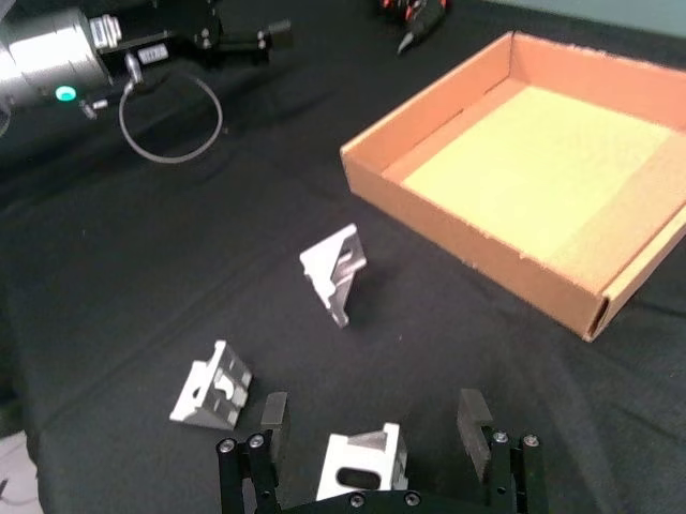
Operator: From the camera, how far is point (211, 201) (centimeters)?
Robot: I'd estimate 37 centimeters.
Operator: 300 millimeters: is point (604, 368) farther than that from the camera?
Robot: Nope
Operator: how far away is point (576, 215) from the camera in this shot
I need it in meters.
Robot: 0.28 meters from the camera.
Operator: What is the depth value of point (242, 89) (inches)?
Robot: Approximately 19 inches.
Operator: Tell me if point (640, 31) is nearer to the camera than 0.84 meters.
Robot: Yep
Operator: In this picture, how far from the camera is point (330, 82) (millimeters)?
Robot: Maybe 456 millimeters.
